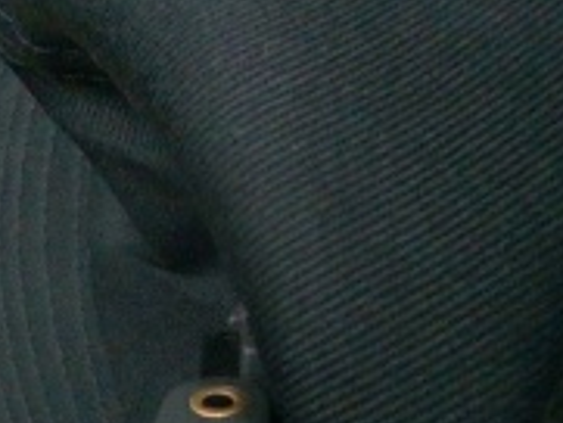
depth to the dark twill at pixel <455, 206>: 6.4 centimetres
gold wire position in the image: not in view
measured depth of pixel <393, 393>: 6.3 centimetres
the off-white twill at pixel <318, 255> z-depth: not in the image
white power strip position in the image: not found
